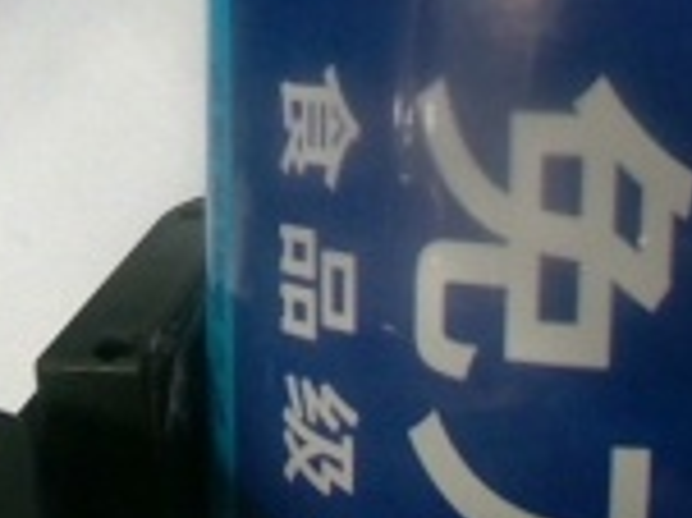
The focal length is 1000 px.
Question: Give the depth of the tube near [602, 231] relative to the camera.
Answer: Around 5.6 centimeters.

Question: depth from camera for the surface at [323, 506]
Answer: Its depth is about 6.7 centimeters.

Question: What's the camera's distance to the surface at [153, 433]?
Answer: Around 7.5 centimeters.

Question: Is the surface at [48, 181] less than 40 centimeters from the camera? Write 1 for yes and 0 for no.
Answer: 1

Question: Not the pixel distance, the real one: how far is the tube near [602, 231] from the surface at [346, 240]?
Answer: Straight line: 1.6 centimeters.

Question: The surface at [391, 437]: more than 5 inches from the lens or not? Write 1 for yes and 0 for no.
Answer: 0

